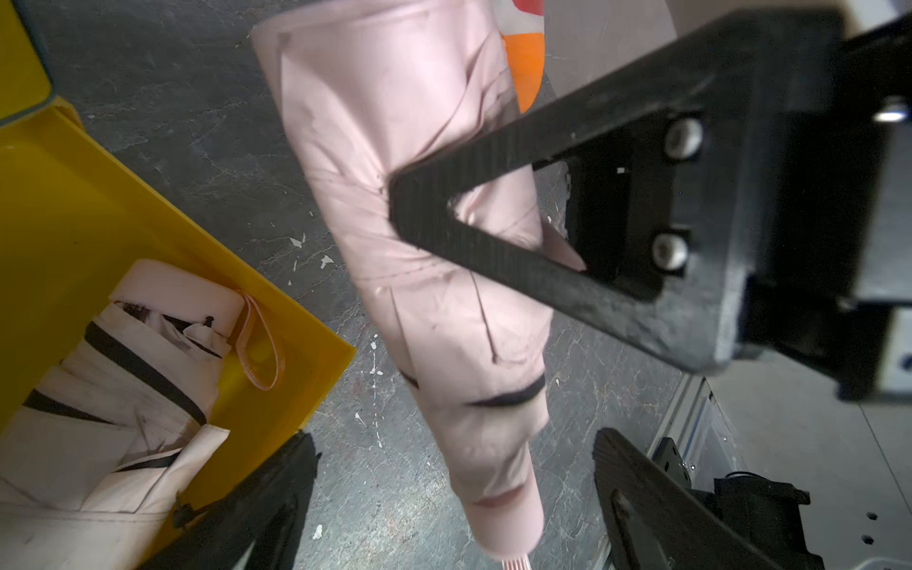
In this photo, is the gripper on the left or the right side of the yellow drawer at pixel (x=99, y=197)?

Right.

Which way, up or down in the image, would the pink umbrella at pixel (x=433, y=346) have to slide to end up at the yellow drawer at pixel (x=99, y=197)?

Up.

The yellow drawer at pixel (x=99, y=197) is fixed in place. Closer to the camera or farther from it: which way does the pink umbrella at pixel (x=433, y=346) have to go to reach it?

Farther.

